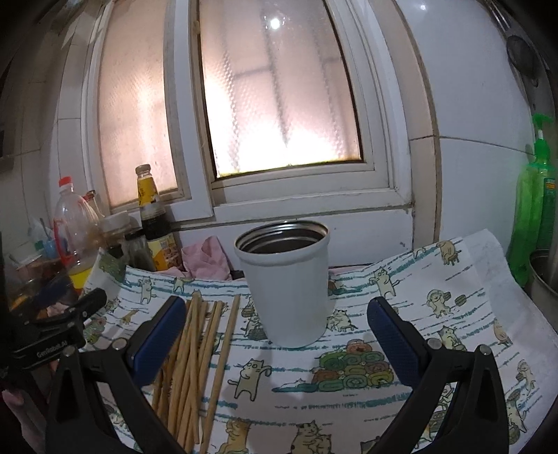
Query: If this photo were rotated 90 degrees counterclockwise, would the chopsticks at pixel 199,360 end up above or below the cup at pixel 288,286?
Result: below
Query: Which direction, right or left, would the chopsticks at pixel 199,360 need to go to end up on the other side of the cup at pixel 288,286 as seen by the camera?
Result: right
